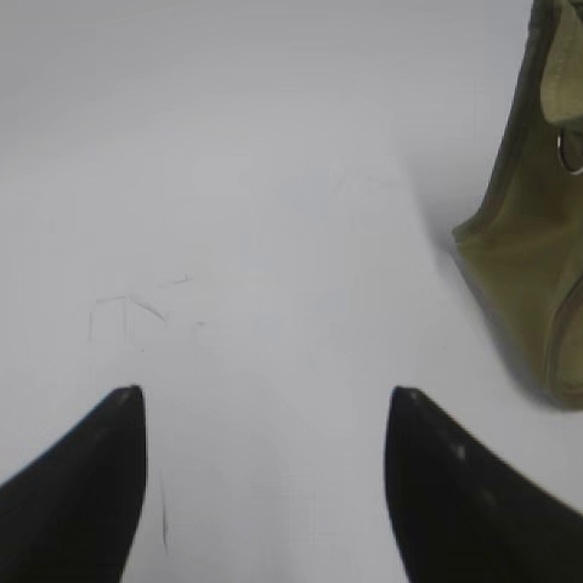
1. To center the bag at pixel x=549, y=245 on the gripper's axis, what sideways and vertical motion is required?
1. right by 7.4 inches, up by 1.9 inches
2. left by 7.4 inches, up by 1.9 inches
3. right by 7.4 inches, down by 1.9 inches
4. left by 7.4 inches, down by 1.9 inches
3. right by 7.4 inches, down by 1.9 inches
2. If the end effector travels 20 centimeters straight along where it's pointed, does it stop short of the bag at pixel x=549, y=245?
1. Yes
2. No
1. Yes
